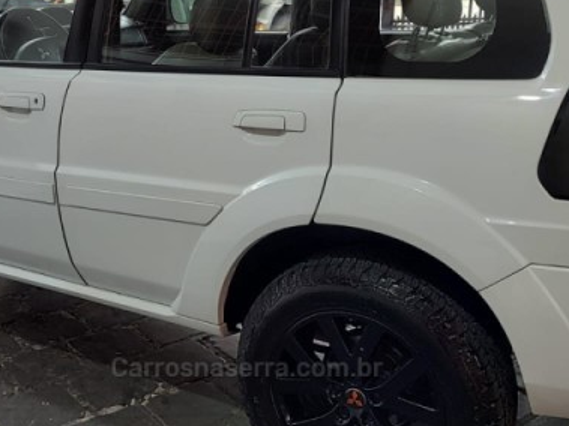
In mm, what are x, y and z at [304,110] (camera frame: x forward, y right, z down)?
(2034, 49, -269)

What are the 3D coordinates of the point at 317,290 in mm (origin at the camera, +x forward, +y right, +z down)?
(2092, 85, 202)

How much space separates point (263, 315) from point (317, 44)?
2.50 ft

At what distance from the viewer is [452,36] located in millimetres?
1951

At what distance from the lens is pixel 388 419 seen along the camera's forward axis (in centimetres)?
216

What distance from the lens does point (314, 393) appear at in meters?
2.24

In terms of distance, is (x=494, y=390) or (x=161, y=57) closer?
(x=494, y=390)

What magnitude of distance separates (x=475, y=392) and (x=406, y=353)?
201 mm

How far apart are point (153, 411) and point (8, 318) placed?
1.04m

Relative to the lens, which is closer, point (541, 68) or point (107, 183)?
point (541, 68)

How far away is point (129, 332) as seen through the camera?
11.0 ft

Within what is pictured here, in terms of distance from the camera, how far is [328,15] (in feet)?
6.78

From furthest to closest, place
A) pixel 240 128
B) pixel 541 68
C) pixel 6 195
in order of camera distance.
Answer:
pixel 6 195
pixel 240 128
pixel 541 68

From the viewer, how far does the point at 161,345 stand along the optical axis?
3245 millimetres

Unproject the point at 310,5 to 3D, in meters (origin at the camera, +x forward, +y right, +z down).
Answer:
(2.11, 0.07, -0.56)

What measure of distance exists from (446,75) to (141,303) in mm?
1238

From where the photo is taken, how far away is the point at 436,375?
199 centimetres

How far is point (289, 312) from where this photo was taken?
2161 mm

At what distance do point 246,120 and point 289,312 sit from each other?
54cm

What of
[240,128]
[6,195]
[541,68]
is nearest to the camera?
[541,68]

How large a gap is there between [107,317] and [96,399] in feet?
2.26

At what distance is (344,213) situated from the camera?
200cm

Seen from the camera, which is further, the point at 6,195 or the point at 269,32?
the point at 6,195
